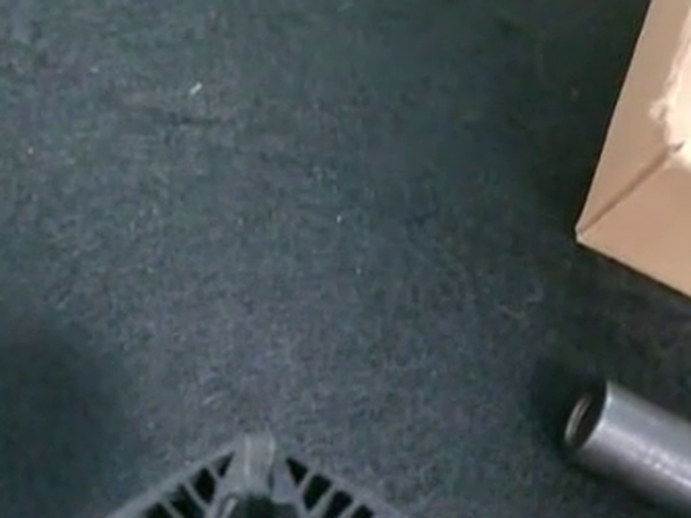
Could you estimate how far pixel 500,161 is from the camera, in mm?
198 millimeters

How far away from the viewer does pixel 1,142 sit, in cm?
17.6 centimeters

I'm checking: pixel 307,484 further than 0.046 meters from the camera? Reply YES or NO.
YES

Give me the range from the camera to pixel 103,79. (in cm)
18.6 centimeters

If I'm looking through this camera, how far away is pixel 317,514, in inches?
4.2 inches

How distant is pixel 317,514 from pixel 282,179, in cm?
9.2 centimeters

